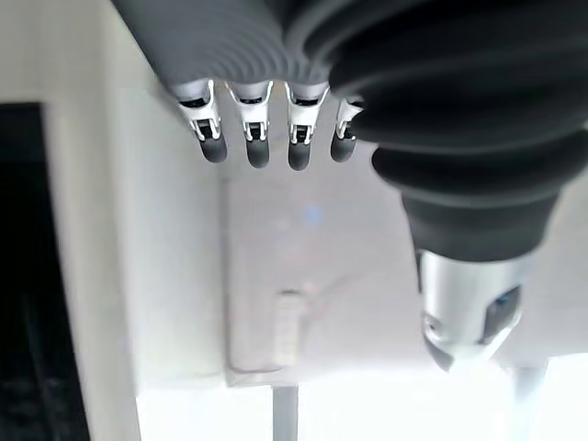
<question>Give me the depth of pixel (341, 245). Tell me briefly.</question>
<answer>Along the camera's viewing axis, pixel (341, 245) is 801 millimetres out.</answer>
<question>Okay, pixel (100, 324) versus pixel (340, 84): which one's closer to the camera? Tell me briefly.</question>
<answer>Between pixel (100, 324) and pixel (340, 84), the one closer to the camera is pixel (340, 84).</answer>
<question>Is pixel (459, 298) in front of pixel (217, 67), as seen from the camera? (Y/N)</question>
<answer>N.</answer>
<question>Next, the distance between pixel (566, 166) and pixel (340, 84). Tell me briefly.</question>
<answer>The distance from pixel (566, 166) to pixel (340, 84) is 47 millimetres.</answer>
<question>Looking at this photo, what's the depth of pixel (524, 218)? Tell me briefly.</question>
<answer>The camera is separated from pixel (524, 218) by 68 millimetres.</answer>
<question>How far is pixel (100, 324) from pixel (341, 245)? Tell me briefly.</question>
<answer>The Euclidean distance from pixel (100, 324) to pixel (341, 245) measures 645 millimetres.</answer>
